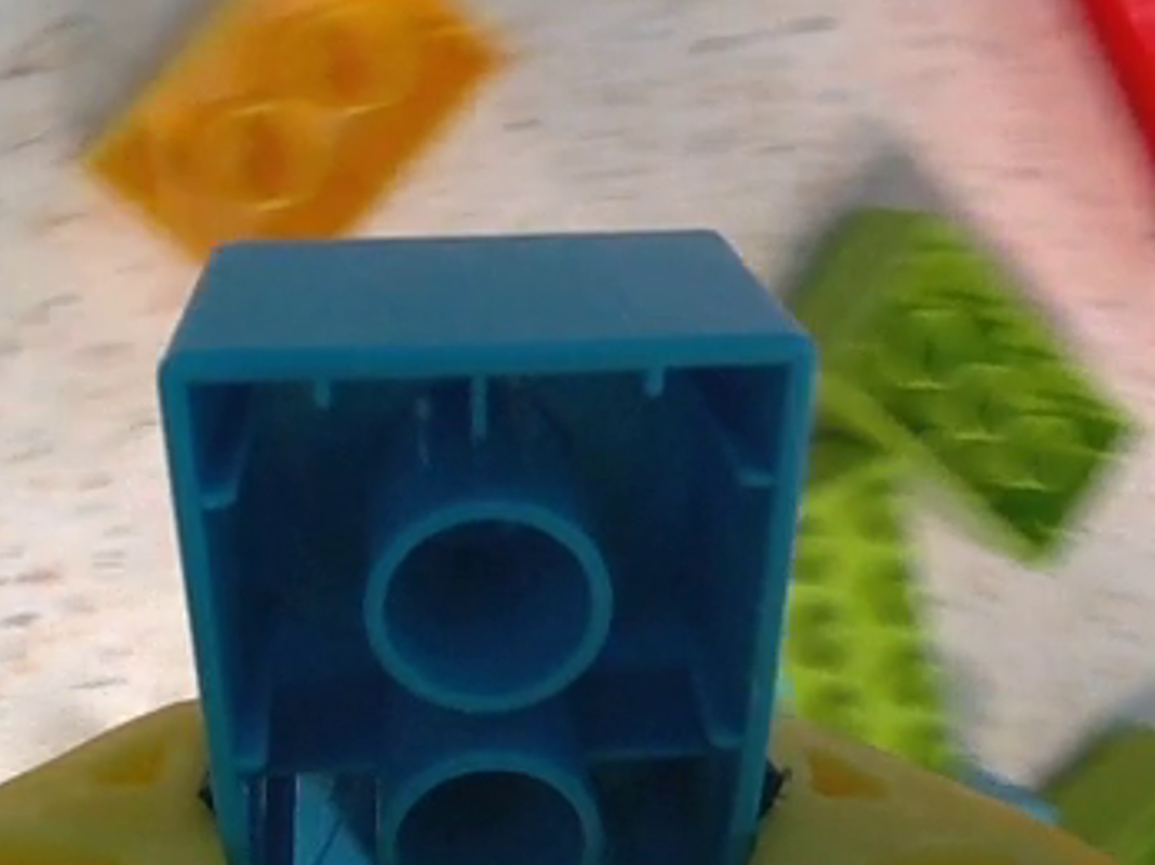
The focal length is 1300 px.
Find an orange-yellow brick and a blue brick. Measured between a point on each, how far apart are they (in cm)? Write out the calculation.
Orange-yellow brick: pixel (337, 54), depth ≈ 16.2 cm
Blue brick: pixel (487, 470), depth ≈ 7.2 cm
Gap across the image ≈ 4.5 cm
Depth gap = 16.2 - 7.2 = 9.0 cm
Total distance = √(gap across the image² + depth gap²) = √(4.5² + 9.0²) = 10.1 cm
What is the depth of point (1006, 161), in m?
0.233
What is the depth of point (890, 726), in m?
0.219
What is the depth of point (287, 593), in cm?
8.4
